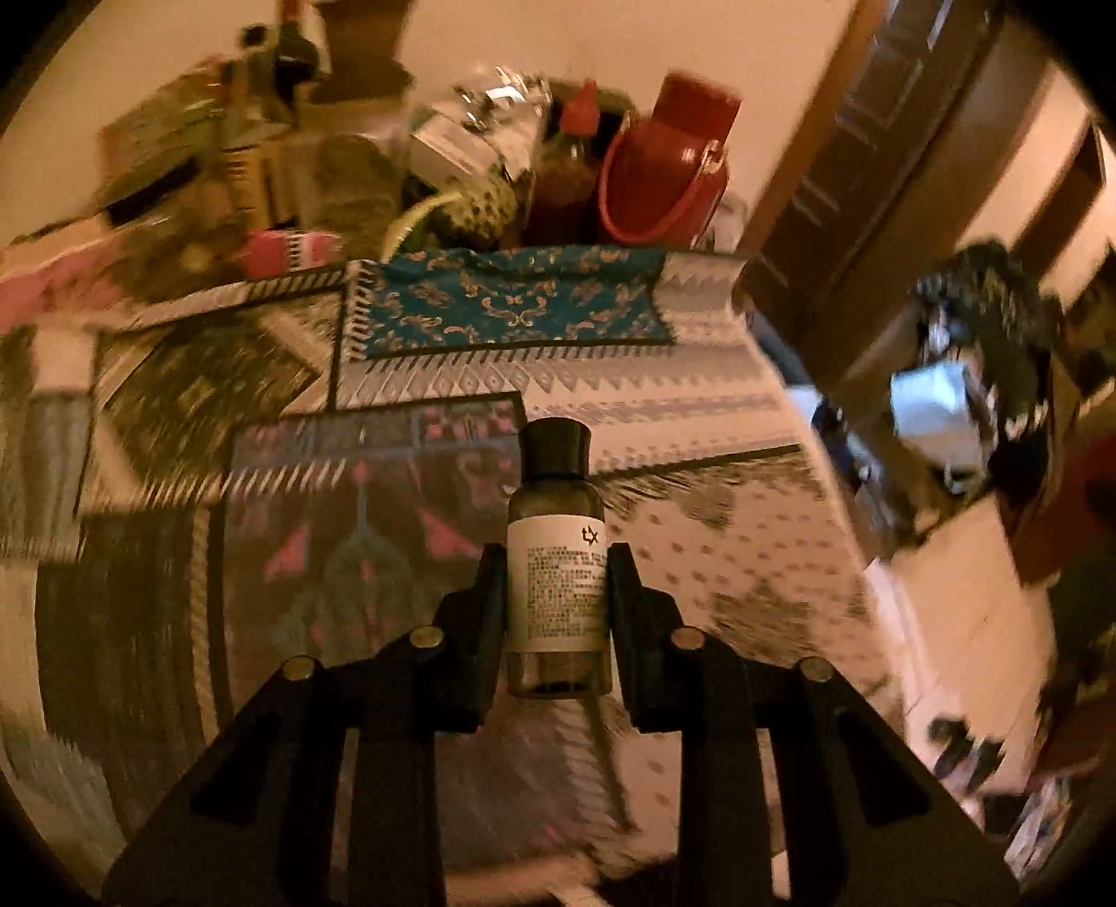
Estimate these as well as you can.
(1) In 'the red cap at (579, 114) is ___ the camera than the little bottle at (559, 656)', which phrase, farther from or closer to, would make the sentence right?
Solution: farther from
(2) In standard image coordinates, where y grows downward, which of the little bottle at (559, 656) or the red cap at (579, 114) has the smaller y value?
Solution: the red cap
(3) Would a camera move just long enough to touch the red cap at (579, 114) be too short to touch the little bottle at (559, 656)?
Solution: no
